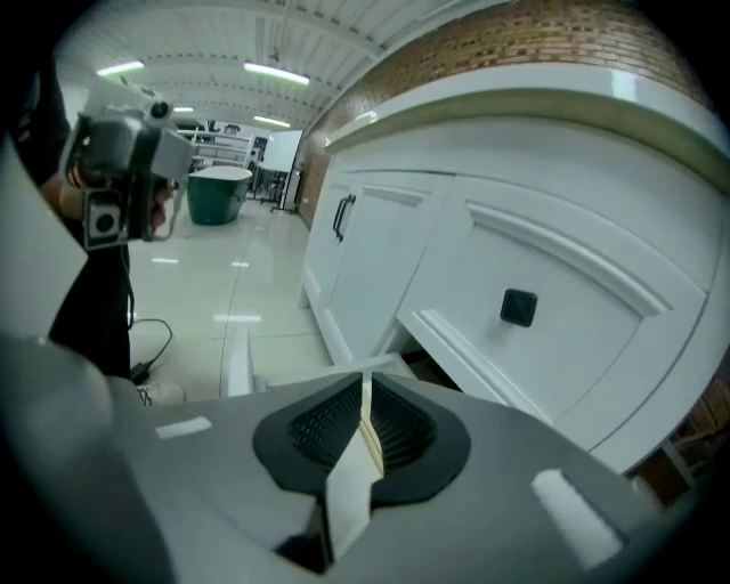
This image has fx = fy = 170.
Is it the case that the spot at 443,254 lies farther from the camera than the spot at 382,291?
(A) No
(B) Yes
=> A
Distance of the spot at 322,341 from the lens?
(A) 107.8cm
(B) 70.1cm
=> B
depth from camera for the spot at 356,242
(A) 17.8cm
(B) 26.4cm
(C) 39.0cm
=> C
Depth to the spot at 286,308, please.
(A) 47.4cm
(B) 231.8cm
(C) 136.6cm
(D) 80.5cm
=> D
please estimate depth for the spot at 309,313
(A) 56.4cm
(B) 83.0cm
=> B
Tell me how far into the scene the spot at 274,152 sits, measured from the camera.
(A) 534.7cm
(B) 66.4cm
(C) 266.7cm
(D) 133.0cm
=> C
